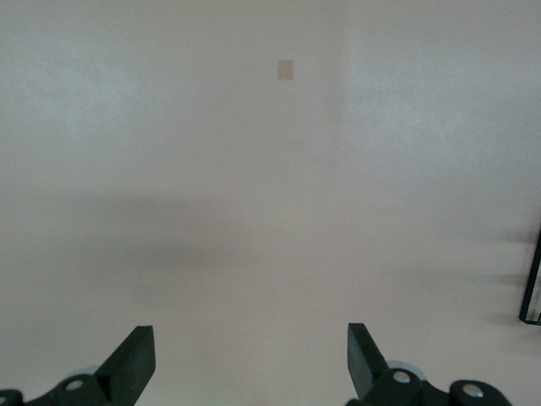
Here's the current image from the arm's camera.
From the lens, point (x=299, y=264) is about 57.0 centimeters away.
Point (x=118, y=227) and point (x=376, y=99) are 48.2 centimeters apart.
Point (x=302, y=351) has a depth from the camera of 59.8 centimeters.
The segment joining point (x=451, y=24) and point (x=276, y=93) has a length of 28.6 centimeters.
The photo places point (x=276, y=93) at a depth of 52.1 centimeters.
